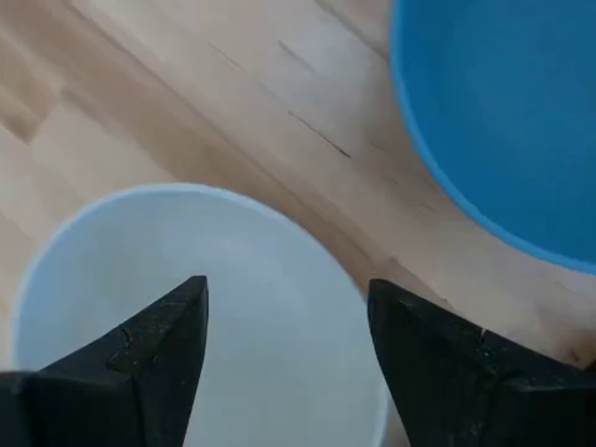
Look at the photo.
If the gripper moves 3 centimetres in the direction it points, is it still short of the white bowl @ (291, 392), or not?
Yes
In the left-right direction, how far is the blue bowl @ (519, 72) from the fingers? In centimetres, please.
right 10.2
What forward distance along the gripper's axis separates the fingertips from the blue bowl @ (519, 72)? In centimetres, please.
8.6
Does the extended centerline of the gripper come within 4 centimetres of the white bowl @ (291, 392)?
No
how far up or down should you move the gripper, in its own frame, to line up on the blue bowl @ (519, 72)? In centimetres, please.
up 5.8
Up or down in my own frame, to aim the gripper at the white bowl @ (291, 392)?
down
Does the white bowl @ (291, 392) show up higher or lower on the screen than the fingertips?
Lower
